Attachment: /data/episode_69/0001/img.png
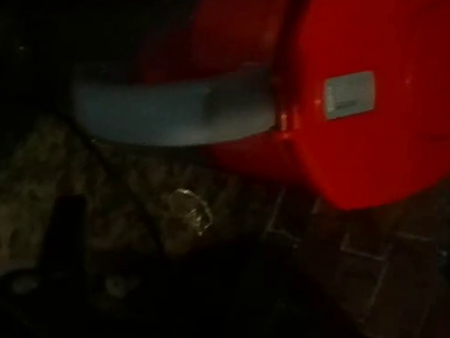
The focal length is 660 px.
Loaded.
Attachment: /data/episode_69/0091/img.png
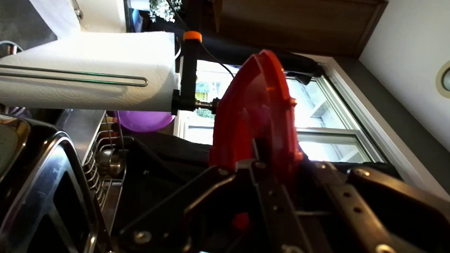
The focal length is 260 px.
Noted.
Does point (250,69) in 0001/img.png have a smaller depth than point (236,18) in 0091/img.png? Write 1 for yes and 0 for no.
1
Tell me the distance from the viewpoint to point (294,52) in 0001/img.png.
0.334 meters.
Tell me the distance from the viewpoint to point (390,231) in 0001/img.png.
0.650 meters.
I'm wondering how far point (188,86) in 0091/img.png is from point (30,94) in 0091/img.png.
0.241 meters.
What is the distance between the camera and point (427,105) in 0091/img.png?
1.385 meters.
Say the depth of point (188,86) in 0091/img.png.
0.422 meters.
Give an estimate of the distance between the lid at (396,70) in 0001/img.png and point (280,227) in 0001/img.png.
0.375 meters.
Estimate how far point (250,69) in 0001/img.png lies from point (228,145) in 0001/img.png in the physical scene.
0.057 meters.
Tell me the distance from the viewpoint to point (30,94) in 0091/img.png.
0.395 meters.
